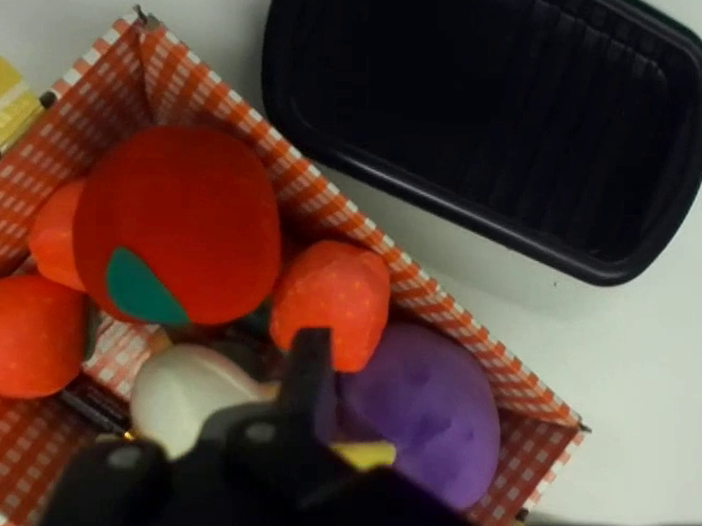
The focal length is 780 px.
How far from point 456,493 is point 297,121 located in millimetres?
187

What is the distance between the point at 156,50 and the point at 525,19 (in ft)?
0.72

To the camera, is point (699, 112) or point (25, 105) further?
point (699, 112)

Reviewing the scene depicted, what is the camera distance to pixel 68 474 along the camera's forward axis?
0.355ft

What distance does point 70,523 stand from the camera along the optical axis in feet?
0.32

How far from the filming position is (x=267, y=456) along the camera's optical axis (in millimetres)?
111

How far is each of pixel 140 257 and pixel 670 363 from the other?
0.34 meters

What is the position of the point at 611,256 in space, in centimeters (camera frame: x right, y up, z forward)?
(14.7, 0.4, 43.5)

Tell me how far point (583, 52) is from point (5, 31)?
11.91 inches

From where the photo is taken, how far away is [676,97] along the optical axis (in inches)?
17.53

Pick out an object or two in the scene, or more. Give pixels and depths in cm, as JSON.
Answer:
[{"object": "black tray", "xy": [493, 81], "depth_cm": 43.0}, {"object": "purple toy", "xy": [439, 421], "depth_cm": 32.1}]

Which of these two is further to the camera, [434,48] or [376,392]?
[434,48]

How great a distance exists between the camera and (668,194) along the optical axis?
0.43 meters

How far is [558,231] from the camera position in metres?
0.44

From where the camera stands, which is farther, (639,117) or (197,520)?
(639,117)

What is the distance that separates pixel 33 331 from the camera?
1.091 ft

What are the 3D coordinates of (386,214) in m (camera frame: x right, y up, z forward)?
(0.019, 0.026, 0.424)

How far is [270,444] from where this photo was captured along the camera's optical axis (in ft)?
0.37
